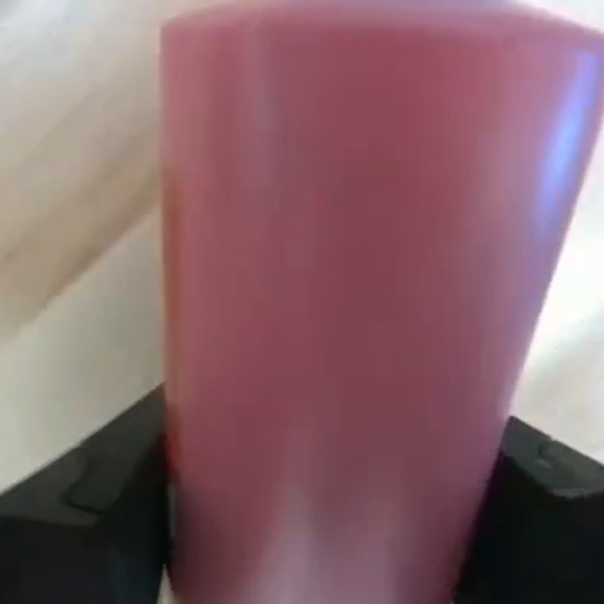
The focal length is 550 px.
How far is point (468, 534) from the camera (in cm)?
7.3
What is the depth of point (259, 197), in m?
0.056
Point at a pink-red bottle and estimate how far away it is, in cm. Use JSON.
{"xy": [381, 123], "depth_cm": 5.1}
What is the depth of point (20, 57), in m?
0.094
